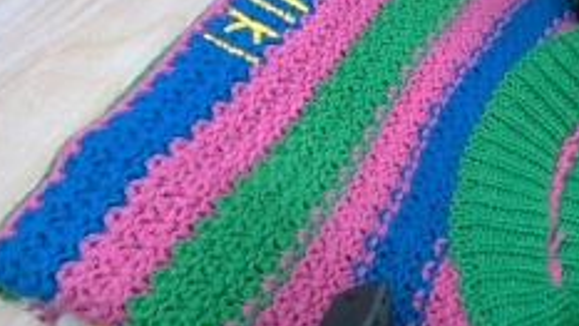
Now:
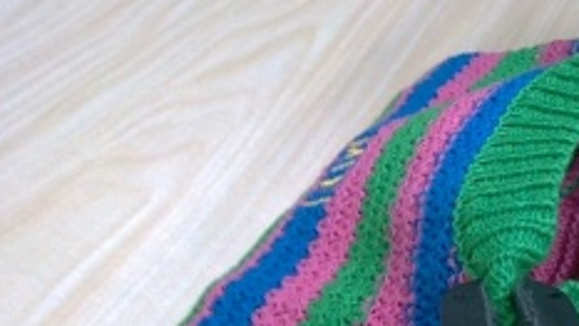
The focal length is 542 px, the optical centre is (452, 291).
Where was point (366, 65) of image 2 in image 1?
out of view
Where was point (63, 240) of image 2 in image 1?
[10, 154]
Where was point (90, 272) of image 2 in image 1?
hidden
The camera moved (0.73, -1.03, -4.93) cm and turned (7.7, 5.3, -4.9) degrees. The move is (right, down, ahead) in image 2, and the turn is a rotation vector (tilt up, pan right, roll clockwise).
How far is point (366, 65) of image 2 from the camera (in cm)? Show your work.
In image 1: out of view, so can't triangulate
Depth by eye ≈ 25.8 cm
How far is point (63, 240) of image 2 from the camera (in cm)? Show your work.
In image 1: (10, 154)
Lens distortion: small
Without the rotation = (10, 154) rotated by (-7.7, -5.3, 4.9) degrees = (-53, 180)
Parallax in x = -53 - 63 = -116 px
Pixels from centre = -53 - 452 = -505 px
Depth = (focal length × move right - pixels from centre × move ahead) / parallax = (542 × 0.73 - (-505) × (-4.93)) / (-116) = (395.66 - 2489.65) / (-116) = -2093.99 / (-116) = 18.1 cm
